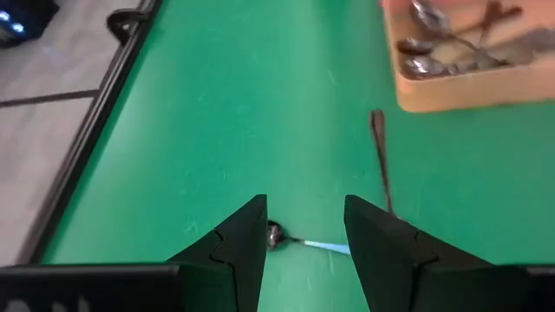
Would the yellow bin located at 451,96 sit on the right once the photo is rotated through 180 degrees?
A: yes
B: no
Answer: B: no
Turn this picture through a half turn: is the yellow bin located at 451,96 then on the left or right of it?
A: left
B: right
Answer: A: left
